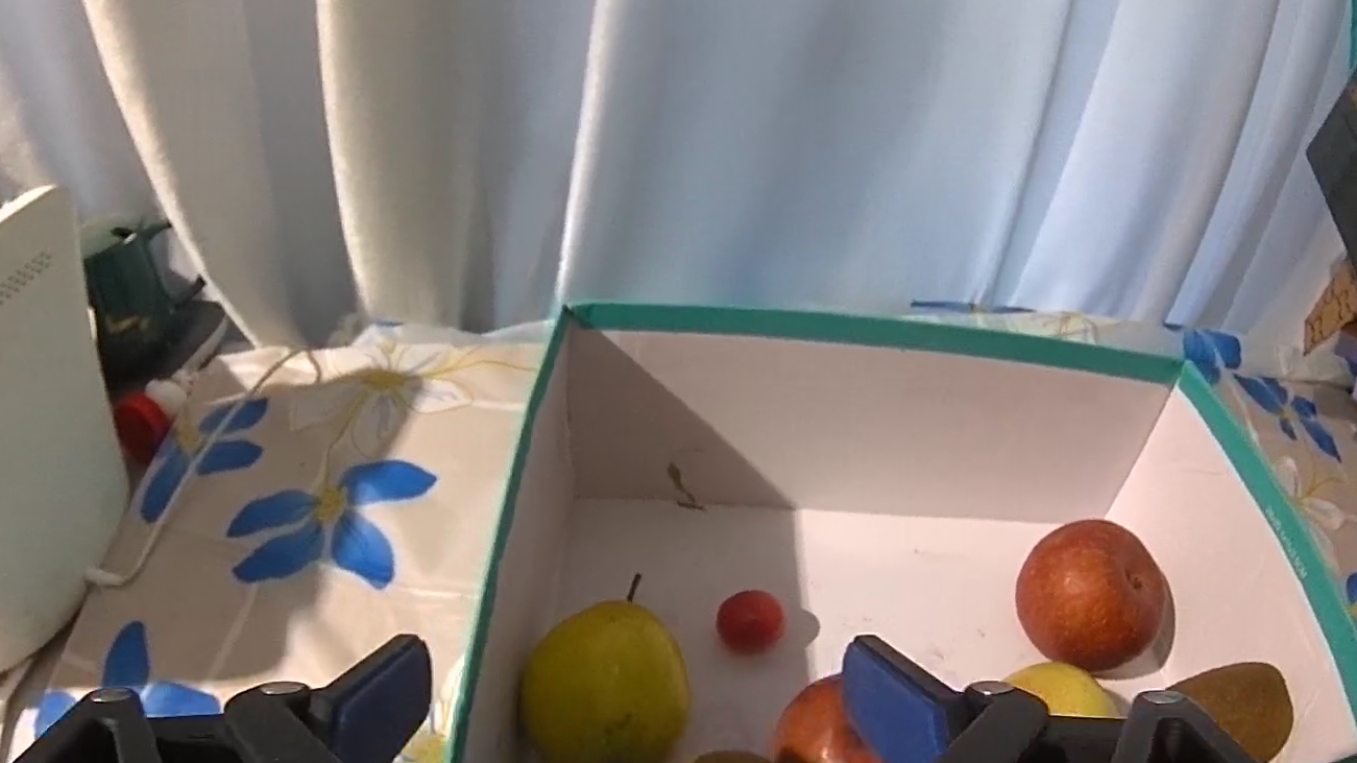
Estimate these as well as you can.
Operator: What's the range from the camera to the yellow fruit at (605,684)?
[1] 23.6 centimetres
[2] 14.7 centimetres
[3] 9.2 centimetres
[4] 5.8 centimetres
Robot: [1]
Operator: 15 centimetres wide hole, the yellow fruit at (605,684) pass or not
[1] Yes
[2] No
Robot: [1]
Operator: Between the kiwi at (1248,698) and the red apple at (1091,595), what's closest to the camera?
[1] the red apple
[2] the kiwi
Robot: [2]
